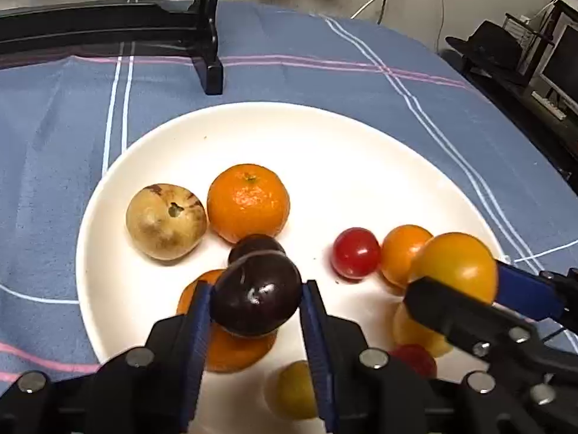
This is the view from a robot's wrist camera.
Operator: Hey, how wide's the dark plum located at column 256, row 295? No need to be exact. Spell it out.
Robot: three centimetres
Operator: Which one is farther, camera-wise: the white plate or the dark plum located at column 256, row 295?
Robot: the white plate
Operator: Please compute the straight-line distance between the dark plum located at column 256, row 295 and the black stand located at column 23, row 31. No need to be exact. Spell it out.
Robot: thirty-six centimetres
